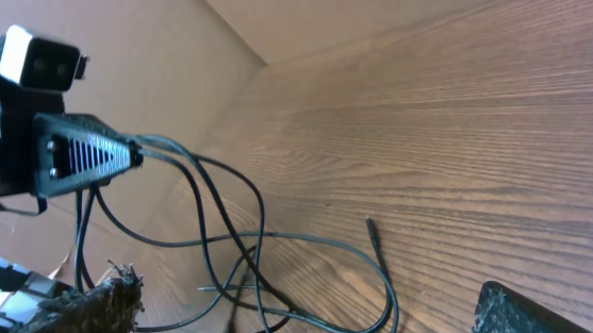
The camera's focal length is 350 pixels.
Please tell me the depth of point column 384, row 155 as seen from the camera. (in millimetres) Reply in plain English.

From the viewpoint of this photo, point column 384, row 155 is 401 mm away.

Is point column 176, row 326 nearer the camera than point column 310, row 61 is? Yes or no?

Yes.

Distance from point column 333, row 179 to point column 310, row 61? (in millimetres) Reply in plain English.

Point column 333, row 179 lies at a distance from point column 310, row 61 of about 401 mm.

